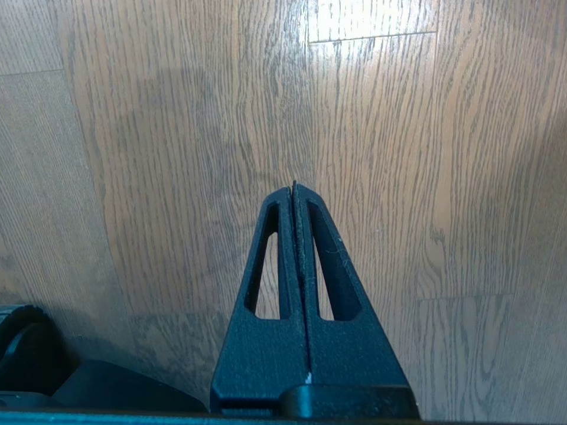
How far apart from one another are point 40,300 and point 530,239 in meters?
0.618

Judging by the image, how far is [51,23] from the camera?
1.165ft

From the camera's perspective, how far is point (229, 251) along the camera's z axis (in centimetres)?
45.5

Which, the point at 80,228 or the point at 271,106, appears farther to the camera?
the point at 80,228

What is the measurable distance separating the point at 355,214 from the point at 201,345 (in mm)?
267

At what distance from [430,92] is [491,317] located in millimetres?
303

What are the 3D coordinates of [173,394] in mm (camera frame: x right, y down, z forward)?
(-152, 247, 504)

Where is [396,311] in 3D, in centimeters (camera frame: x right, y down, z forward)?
(14.3, 12.7, 49.7)

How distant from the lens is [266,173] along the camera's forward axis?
423 millimetres

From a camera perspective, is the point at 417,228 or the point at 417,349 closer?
the point at 417,228

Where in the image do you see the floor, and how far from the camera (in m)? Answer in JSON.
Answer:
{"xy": [472, 177], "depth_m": 0.441}

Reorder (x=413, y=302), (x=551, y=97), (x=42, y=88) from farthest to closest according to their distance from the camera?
(x=413, y=302) > (x=551, y=97) > (x=42, y=88)

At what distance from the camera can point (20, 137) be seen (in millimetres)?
393

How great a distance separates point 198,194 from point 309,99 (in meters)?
0.160

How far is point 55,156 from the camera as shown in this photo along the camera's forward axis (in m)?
0.402

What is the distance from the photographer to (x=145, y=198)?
0.424 meters

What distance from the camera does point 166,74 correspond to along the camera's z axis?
1.242ft

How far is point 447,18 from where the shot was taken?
1.254 ft
